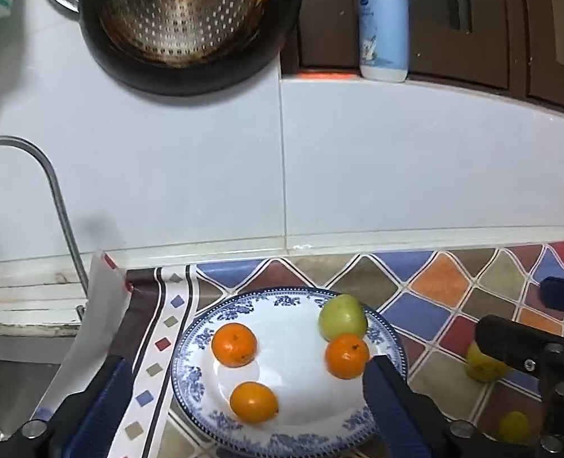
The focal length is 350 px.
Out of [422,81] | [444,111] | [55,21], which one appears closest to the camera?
[55,21]

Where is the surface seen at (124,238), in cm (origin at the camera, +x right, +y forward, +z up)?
(-19.6, 40.3, -0.8)

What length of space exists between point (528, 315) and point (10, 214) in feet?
2.29

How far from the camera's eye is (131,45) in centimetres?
27.7

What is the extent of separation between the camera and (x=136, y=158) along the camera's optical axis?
36.4 centimetres

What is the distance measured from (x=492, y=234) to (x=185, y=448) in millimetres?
481

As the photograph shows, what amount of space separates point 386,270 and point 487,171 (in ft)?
0.67

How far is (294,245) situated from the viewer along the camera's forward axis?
1.419 feet

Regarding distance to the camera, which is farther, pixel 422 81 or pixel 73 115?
pixel 422 81

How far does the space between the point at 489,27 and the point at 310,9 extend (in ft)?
0.92

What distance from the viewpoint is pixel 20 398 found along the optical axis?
267 mm

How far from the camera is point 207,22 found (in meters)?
0.28

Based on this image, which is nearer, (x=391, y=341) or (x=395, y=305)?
(x=391, y=341)

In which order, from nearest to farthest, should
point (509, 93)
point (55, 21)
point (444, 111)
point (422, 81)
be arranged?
point (55, 21) → point (444, 111) → point (422, 81) → point (509, 93)

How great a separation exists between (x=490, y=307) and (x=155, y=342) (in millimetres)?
407

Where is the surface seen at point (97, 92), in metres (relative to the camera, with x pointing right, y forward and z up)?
(-0.199, 0.325, 0.159)

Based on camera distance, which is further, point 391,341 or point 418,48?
point 418,48

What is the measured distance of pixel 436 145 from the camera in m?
0.40

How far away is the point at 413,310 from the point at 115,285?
0.35m

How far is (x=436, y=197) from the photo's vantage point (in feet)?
1.39

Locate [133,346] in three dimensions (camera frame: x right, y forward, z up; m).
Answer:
(-0.157, 0.328, -0.124)

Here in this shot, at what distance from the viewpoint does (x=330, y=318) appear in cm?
31.9

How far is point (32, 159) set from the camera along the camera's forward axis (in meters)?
0.34
